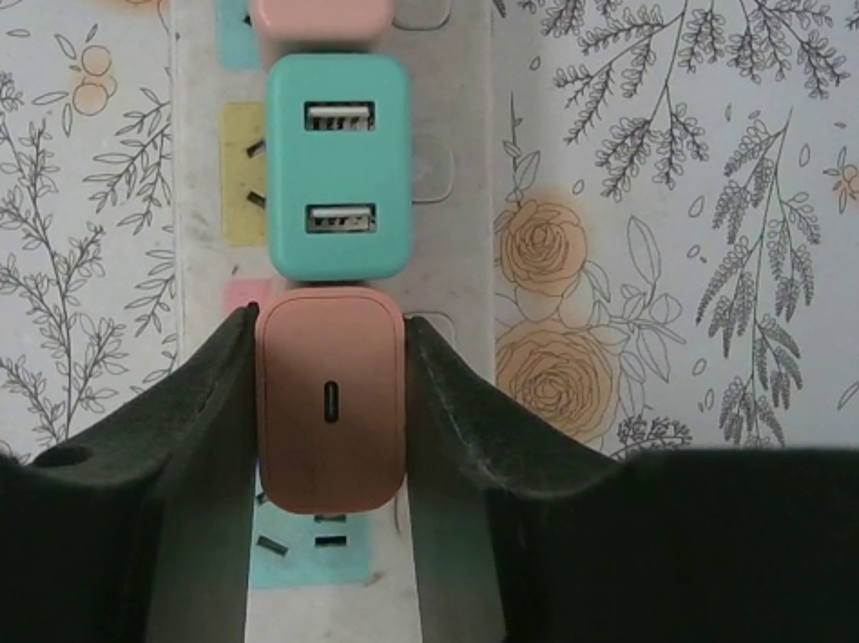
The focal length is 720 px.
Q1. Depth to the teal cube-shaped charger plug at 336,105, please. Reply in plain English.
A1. The teal cube-shaped charger plug at 336,105 is at a depth of 0.124 meters.

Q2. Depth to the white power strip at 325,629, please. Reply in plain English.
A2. The white power strip at 325,629 is at a depth of 0.175 meters.

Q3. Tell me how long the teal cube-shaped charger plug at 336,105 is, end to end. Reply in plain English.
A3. Tip to tip, the teal cube-shaped charger plug at 336,105 measures about 0.039 meters.

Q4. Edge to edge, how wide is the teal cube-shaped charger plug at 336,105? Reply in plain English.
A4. For the teal cube-shaped charger plug at 336,105, the width is 0.025 meters.

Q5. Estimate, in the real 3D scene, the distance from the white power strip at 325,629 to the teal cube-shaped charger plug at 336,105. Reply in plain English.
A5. The distance from the white power strip at 325,629 to the teal cube-shaped charger plug at 336,105 is 0.130 meters.

